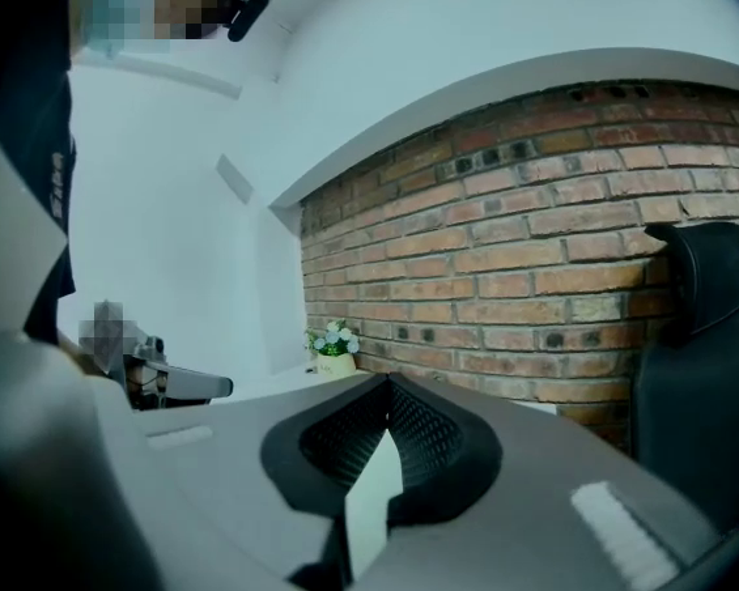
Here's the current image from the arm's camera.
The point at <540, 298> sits 0.31 meters from the camera.
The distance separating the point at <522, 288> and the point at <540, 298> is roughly 0.04 meters.
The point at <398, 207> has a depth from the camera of 0.51 meters.
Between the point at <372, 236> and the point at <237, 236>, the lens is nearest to the point at <372, 236>.
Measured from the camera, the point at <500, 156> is 0.31 meters away.
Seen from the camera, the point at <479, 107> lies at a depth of 0.31 meters.
